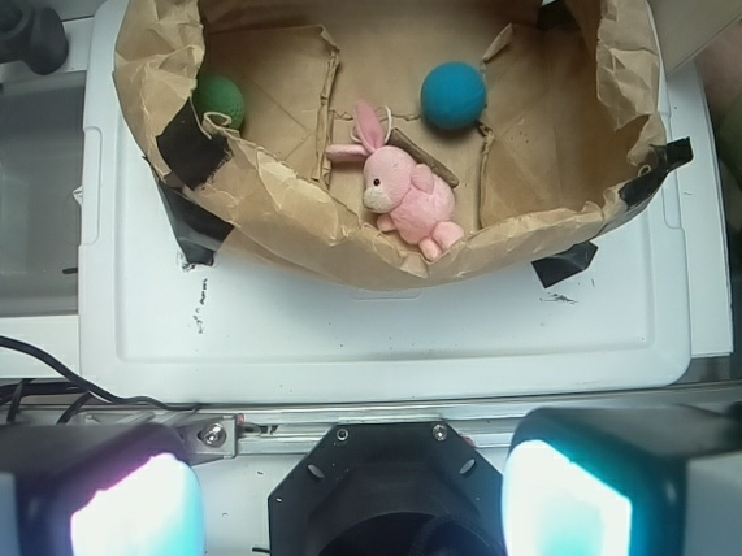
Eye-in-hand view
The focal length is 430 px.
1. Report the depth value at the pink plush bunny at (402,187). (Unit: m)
0.251 m
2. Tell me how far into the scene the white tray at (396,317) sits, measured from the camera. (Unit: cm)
28.0 cm
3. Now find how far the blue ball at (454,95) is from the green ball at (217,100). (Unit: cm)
14.4 cm
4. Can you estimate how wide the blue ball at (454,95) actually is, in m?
0.040 m
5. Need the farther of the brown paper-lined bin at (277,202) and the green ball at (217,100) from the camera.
The green ball
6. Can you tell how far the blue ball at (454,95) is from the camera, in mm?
259 mm
